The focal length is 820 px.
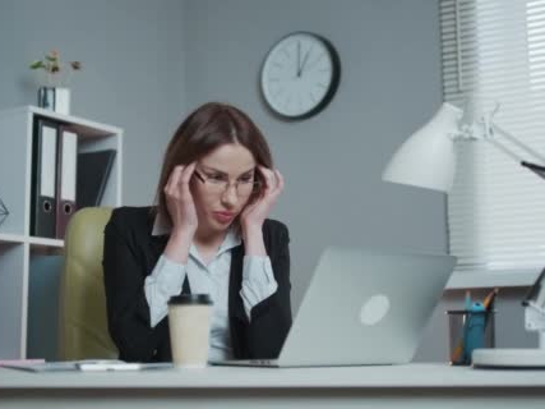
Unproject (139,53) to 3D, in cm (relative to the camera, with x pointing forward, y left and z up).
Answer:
(363, 59, 67)

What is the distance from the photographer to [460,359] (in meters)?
1.28

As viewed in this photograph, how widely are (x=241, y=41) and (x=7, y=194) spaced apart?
155cm

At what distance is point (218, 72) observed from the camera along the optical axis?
3789 millimetres

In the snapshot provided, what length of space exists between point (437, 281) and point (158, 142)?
2.58 metres

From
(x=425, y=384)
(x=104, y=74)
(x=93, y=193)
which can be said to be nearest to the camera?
(x=425, y=384)

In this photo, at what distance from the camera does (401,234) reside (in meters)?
3.23

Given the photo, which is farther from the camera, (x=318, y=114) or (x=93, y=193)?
(x=318, y=114)

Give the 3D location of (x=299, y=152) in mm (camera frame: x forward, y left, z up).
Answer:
(3511, -114, 220)

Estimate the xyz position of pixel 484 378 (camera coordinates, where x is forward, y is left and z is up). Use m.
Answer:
(0.92, -0.23, -0.19)

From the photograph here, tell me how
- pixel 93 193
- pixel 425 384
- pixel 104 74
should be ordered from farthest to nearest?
pixel 104 74, pixel 93 193, pixel 425 384

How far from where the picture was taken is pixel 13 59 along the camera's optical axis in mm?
2944

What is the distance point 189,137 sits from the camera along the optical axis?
176 centimetres

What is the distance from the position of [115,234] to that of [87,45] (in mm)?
1761

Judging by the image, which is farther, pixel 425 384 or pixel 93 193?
pixel 93 193

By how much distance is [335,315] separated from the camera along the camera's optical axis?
112cm

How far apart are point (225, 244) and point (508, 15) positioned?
5.97 ft

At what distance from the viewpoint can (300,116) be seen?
11.5ft

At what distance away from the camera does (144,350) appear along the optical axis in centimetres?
159

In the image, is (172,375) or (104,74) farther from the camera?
(104,74)

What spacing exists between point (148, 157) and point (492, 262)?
4.95ft

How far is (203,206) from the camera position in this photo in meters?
1.75

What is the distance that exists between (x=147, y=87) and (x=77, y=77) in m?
0.48
